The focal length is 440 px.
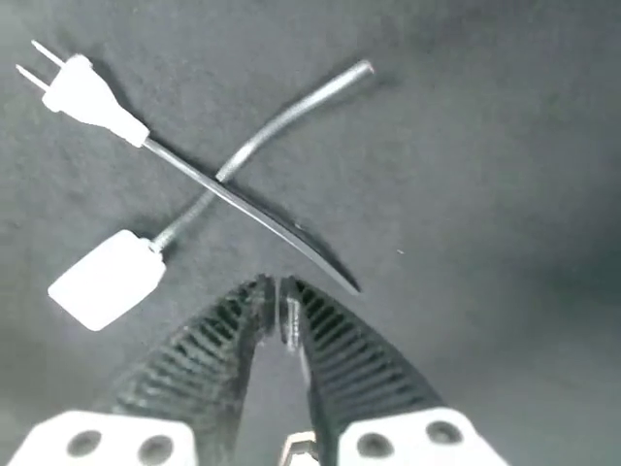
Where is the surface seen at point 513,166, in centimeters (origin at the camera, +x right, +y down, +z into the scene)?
(9.2, -2.6, 19.5)

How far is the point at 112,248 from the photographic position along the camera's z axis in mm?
222

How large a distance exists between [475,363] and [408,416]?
186 millimetres

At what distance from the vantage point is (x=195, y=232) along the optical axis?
21.7 centimetres

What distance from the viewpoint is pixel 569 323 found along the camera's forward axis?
0.750 ft

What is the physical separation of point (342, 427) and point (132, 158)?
0.164 m

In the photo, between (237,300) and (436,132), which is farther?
(436,132)

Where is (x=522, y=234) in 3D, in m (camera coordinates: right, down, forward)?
(0.102, 0.004, 0.208)

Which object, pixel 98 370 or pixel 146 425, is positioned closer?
pixel 146 425

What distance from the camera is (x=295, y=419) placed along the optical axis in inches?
10.63

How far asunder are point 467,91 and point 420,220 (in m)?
0.060

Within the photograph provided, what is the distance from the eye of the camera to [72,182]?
0.208 meters

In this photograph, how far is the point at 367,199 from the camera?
0.205 metres

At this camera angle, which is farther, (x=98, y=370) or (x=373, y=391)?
(x=98, y=370)

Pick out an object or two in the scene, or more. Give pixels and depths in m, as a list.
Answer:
- plug (82, 86): 0.181 m

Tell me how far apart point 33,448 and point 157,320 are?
0.175m

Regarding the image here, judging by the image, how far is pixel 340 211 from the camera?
0.683 ft

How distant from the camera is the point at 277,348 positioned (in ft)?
0.806
